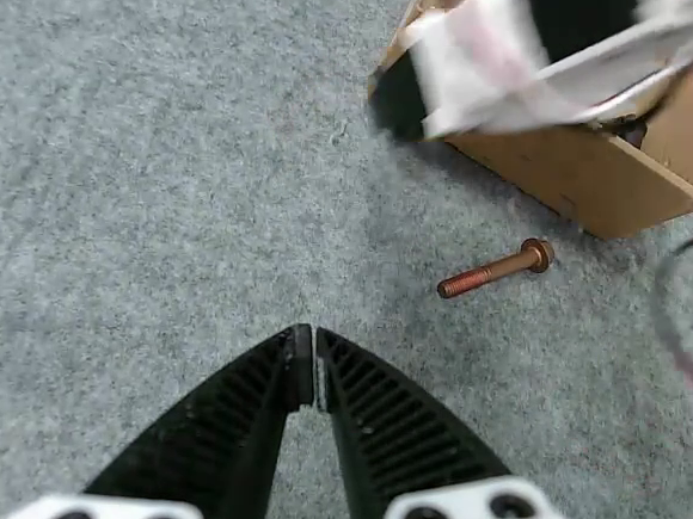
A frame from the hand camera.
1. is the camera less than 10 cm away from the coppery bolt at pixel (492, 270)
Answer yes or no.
No.
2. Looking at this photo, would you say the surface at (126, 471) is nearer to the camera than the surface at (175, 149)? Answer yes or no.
Yes.
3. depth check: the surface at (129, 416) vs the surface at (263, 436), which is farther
The more distant is the surface at (129, 416).
